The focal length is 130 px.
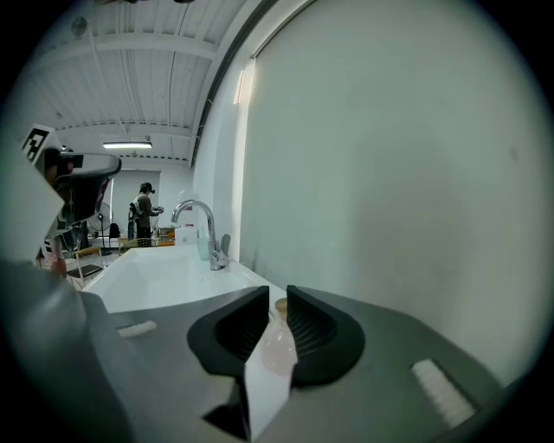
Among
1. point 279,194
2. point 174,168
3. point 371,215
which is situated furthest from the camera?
point 174,168

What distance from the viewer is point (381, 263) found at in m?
0.241

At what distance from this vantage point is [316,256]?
38.3 centimetres

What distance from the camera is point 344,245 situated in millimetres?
315

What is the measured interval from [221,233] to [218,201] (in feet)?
0.611

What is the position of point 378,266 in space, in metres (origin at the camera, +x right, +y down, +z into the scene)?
(0.225, 0.102, 0.245)

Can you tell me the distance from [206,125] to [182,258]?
2.121 metres

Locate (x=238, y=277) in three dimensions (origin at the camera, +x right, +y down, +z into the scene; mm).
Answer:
(-135, 189, 405)

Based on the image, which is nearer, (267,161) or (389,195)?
(389,195)

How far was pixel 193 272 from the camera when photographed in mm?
420

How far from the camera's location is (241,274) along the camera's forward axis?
1.387 ft

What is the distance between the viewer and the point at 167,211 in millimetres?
3354

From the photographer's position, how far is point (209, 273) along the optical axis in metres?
0.423

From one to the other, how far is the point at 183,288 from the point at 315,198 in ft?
1.594

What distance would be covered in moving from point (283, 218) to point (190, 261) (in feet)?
1.543

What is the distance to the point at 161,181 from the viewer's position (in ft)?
10.608

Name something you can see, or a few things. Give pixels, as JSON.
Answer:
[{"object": "bottle", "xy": [280, 343]}]

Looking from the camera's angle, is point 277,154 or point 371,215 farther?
point 277,154
